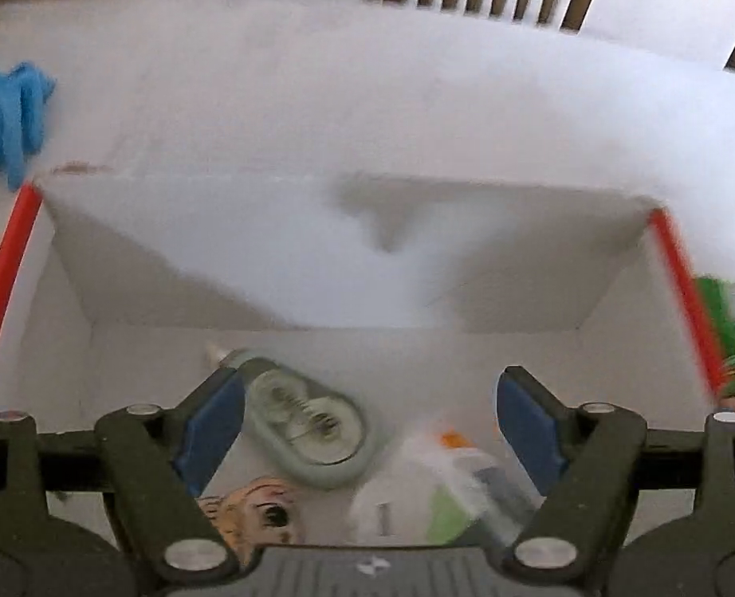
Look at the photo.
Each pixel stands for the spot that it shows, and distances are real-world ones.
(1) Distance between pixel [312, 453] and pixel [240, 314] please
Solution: 8.0cm.
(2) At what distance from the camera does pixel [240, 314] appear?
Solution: 29.5cm.
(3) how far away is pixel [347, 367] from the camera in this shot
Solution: 30.1cm.
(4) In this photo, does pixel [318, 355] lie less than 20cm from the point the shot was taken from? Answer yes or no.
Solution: No.
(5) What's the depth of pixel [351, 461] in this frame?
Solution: 26.5cm.
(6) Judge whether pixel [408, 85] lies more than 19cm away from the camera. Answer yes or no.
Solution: Yes.
